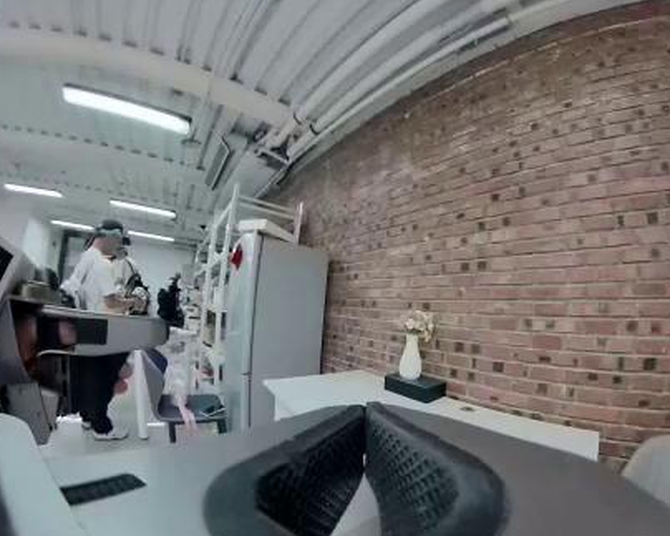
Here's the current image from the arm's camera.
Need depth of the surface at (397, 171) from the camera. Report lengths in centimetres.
~155 centimeters

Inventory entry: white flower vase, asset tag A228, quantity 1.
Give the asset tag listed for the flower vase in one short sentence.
The asset tag listed for the flower vase is A228.

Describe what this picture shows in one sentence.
A wide-angle view from a gripper shows a workspace with a brick wall, a vase of flowers on a white table, a tall grey cabinet-like unit, shelving, and people standing on the left.

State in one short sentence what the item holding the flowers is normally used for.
A vase is normally used to hold and display flowers.

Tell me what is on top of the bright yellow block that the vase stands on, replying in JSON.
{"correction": "The block under the vase is black, not bright yellow.", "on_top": "a white vase with pale flowers"}

